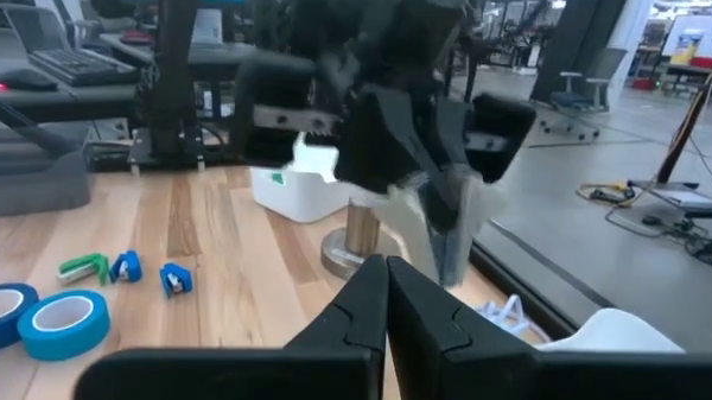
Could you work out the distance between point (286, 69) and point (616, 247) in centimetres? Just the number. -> 274.4
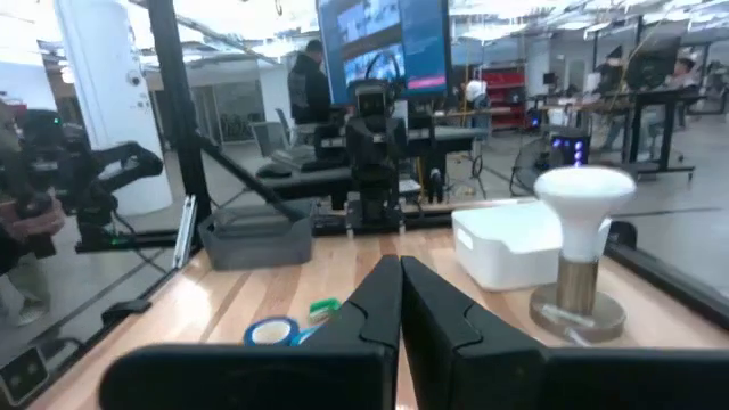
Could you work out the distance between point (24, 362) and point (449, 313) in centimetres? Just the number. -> 48.2
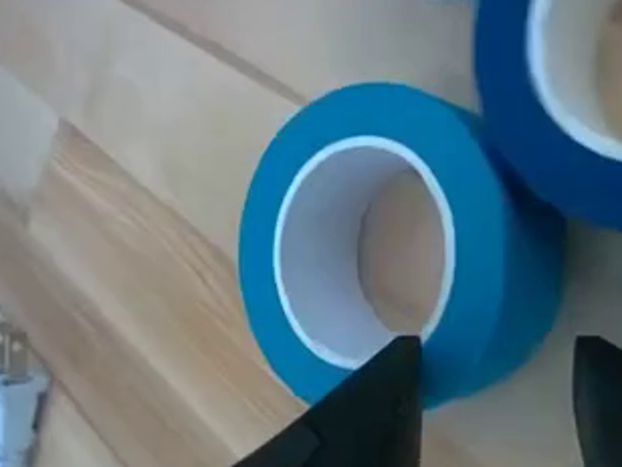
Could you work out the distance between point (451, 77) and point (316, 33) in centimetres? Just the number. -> 4.1
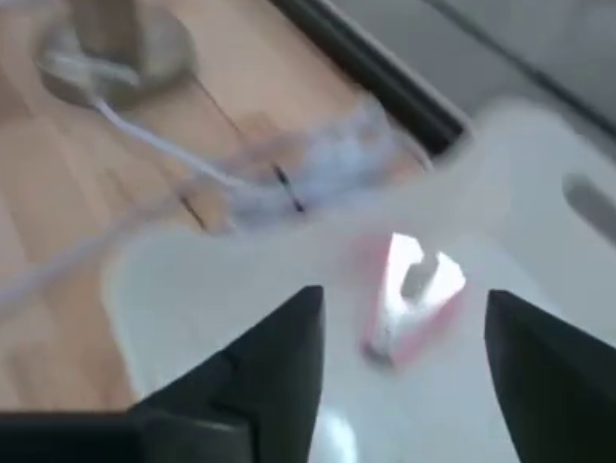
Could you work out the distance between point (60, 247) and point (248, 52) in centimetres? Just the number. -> 19.4
